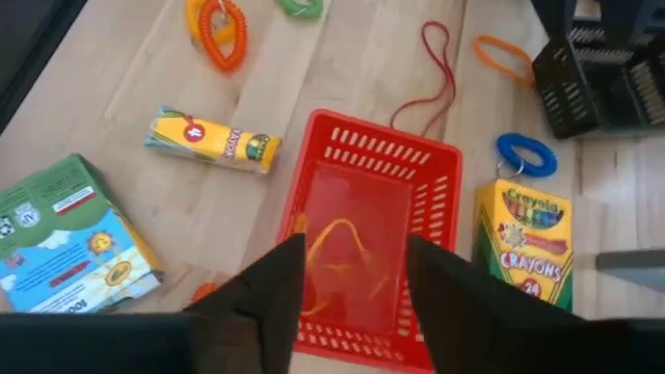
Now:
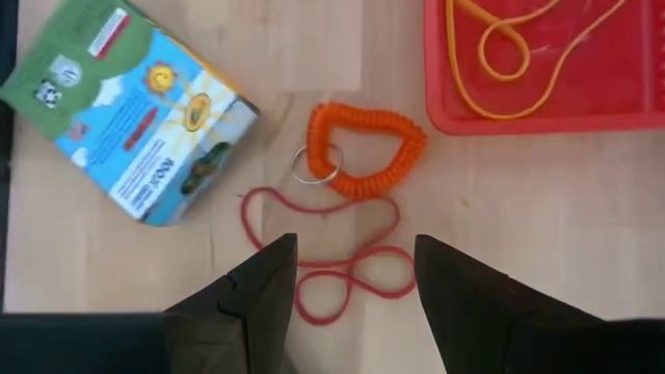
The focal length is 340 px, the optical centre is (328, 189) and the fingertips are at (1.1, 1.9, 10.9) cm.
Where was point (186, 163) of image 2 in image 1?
[96, 307]
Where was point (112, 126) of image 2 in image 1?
[47, 265]
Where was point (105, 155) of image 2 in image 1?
[31, 285]
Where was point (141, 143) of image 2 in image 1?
[66, 284]
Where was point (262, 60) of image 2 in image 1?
[177, 238]
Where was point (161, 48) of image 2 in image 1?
[110, 222]
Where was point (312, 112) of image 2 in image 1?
[198, 287]
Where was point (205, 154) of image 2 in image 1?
[113, 303]
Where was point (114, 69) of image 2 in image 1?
[68, 225]
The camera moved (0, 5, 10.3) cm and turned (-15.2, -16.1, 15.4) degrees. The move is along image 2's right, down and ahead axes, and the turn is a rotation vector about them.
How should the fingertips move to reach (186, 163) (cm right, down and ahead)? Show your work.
Same point in image 1: (96, 307)
Lens distortion: small
Without the rotation = (96, 307) rotated by (15.2, 16.1, -15.4) degrees = (246, 240)
Disparity in y = 240 − 163 = 77 px
Pixels from centre = 240 − 189 = 51 px
Depth = (focal length × move down − pixels from centre × move ahead) / disparity = (340 × 5 − 51 × 10.3) / 77 = (1700 − 525.3) / 77 = 1174.7 / 77 = 15.3 cm
Right of the camera = (x − centre x) × depth / focal length = (186 − 328) × 15.3 / 340 = -6.4 cm
Down from the camera = (y − centre y) × depth / focal length = (163 − 189) × 15.3 / 340 = -1.2 cm
Offset = (right, down, depth) − fingertips = (-6.4, -1.2, 15.3) − (1.1, 1.9, 10.9) = (-7.5, -3.1, 4.4) cm
Is that point where the fingertips would close? no
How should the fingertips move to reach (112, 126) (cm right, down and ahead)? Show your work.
Same point in image 1: (47, 265)
Lens distortion: small
Without the rotation = (47, 265) rotated by (15.2, 16.1, -15.4) degrees = (200, 216)
Disparity in y = 216 − 126 = 90 px
Pixels from centre = 216 − 189 = 27 px
Depth = (focal length × move down − pixels from centre × move ahead) / disparity = (340 × 5 − 27 × 10.3) / 90 = (1700 − 278.1) / 90 = 1421.9 / 90 = 15.8 cm
Right of the camera = (x − centre x) × depth / focal length = (112 − 328) × 15.8 / 340 = -10.0 cm
Down from the camera = (y − centre y) × depth / focal length = (126 − 189) × 15.8 / 340 = -2.9 cm
Offset = (right, down, depth) − fingertips = (-10.0, -2.9, 15.8) − (1.1, 1.9, 10.9) = (-11.1, -4.8, 4.9) cm
Is that point where the fingertips would close? no
